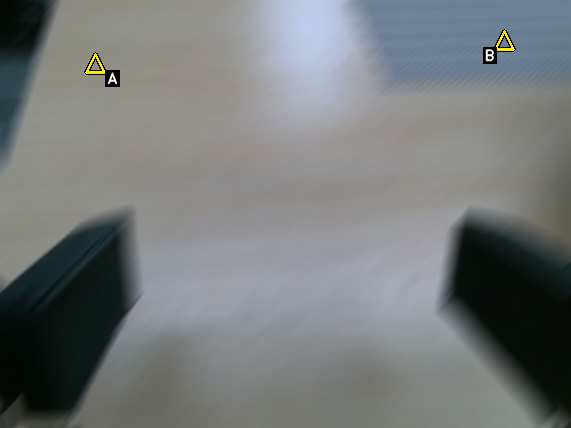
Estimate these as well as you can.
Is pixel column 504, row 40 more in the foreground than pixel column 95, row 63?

No.

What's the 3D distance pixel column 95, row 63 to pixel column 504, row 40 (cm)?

21.4

